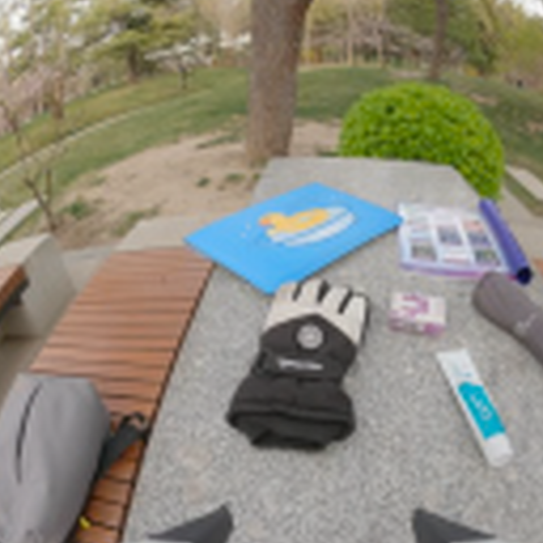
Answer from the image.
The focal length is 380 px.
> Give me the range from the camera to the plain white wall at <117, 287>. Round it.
This photo doesn't show any plain white wall.
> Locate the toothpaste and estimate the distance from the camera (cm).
<473, 405>, 33 centimetres
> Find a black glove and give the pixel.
<299, 375>
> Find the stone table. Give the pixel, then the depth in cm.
<328, 528>, 26 centimetres
